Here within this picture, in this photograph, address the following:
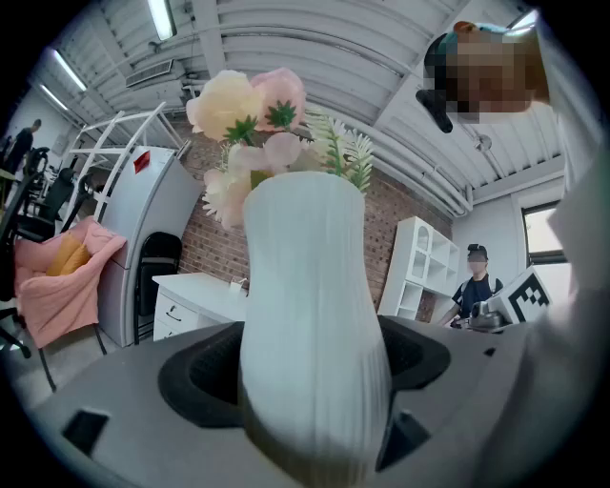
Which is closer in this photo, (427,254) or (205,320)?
(205,320)

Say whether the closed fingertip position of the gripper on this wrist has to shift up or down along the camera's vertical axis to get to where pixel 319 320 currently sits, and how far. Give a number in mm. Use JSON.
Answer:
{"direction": "up", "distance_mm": 25}

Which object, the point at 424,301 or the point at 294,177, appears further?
the point at 424,301

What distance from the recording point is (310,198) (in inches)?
2.42

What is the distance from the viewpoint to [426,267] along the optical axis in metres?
1.189

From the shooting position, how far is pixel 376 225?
148.6cm

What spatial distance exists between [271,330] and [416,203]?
225.4cm

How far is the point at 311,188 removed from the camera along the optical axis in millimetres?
62

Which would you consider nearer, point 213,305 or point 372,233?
point 213,305

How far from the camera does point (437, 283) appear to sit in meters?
1.317

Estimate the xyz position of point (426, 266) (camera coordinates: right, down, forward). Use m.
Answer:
(1.194, 0.210, 1.190)

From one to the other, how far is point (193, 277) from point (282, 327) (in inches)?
48.83

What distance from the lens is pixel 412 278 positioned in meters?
1.145

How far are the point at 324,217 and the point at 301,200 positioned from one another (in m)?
0.012

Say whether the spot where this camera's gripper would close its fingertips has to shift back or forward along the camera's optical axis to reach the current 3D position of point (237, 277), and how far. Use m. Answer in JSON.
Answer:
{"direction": "forward", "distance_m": 1.077}

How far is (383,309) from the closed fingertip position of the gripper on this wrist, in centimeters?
149.6

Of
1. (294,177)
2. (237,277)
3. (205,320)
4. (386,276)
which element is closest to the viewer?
(294,177)

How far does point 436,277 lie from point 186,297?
2280mm

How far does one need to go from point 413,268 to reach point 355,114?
1761 millimetres

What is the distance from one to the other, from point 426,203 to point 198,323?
9.037 ft

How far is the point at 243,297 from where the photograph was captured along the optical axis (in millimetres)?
973

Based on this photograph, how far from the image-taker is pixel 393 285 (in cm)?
125.9

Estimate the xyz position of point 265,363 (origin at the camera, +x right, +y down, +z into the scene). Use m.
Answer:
(-0.017, 0.049, 0.049)

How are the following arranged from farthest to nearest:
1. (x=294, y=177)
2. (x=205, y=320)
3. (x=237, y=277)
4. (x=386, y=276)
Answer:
1. (x=386, y=276)
2. (x=237, y=277)
3. (x=205, y=320)
4. (x=294, y=177)

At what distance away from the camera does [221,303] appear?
2.440ft

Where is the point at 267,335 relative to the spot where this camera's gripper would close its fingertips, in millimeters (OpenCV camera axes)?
(-25, -16, -56)

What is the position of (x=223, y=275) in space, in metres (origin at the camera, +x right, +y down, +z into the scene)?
(-0.759, 0.279, 1.195)
